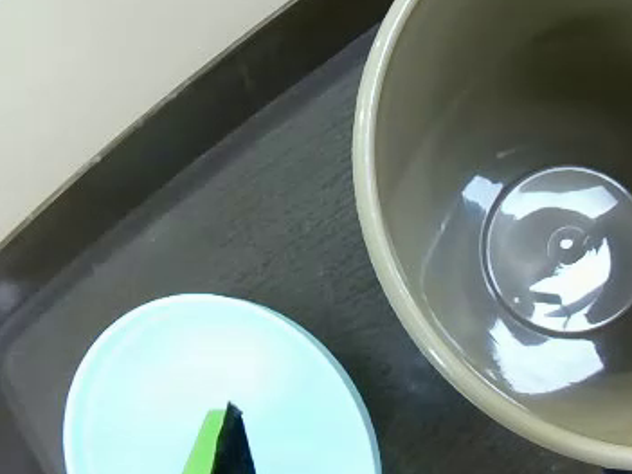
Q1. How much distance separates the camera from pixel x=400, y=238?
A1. 0.092 m

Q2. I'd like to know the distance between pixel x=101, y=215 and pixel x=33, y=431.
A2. 0.112 m

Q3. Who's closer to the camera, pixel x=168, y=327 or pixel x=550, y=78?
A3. pixel x=550, y=78

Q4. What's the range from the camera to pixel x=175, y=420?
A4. 0.226 m

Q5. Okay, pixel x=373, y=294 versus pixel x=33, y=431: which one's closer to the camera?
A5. pixel x=373, y=294

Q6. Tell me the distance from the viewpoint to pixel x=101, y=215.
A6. 0.280 m

